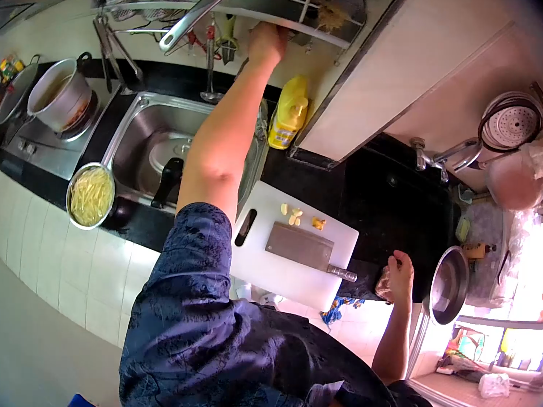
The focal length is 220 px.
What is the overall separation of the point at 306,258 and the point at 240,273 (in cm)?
18.6

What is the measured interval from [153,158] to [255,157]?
0.360 meters

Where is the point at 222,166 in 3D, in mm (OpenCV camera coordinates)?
(-65, -49, 288)

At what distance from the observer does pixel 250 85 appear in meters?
0.315

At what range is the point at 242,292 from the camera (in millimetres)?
1199

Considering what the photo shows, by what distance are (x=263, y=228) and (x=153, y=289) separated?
1.508 feet

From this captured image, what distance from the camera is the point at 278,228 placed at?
0.615m

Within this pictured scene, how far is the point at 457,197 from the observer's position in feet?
2.592

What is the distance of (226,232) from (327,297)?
485 millimetres

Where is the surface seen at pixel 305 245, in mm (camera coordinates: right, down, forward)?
(95, 119, 614)

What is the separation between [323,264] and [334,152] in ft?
1.039

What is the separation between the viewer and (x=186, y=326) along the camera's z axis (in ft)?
0.457

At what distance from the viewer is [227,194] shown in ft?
0.940

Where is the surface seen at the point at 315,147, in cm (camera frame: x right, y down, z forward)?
(12.0, -15.1, 58.2)

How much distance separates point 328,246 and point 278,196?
0.672 ft

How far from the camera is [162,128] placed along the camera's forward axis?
80.0 cm

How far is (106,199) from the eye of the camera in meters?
0.491

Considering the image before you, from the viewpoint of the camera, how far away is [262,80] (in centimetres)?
33.8
